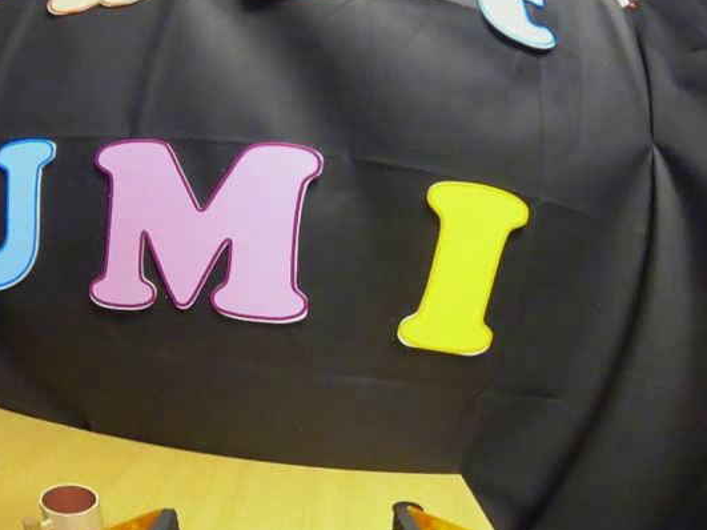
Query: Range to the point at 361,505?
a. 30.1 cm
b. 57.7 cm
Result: b
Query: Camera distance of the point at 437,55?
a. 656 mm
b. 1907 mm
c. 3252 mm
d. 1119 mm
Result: a
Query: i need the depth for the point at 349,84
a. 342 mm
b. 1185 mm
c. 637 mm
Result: c
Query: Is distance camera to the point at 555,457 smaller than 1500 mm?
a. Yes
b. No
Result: a
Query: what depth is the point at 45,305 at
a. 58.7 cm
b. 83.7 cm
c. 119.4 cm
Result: a
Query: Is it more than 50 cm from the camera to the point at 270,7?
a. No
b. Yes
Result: b
